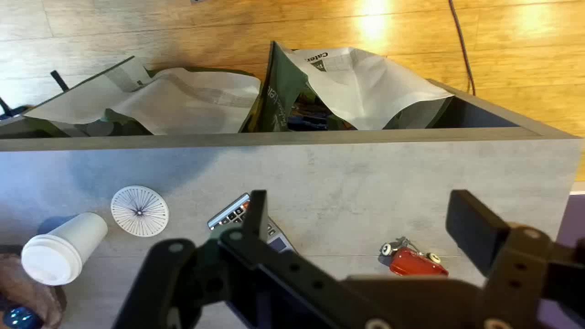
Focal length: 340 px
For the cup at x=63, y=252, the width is 8.4 centimetres.
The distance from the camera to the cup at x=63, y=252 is 50.0 centimetres.
